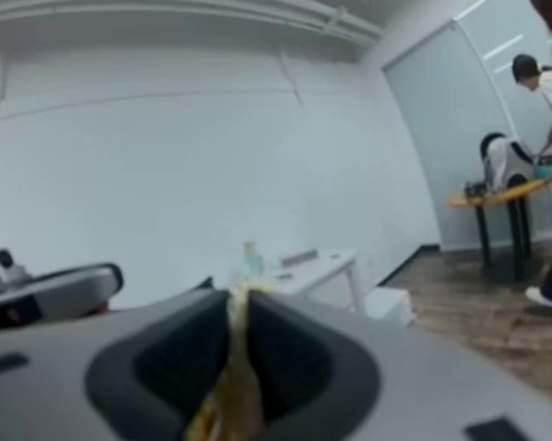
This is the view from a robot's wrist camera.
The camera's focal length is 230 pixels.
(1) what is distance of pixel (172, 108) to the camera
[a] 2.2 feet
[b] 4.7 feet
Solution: [b]
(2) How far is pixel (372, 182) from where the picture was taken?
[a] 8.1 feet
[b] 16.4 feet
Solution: [a]
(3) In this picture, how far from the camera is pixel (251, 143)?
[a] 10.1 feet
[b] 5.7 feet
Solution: [b]
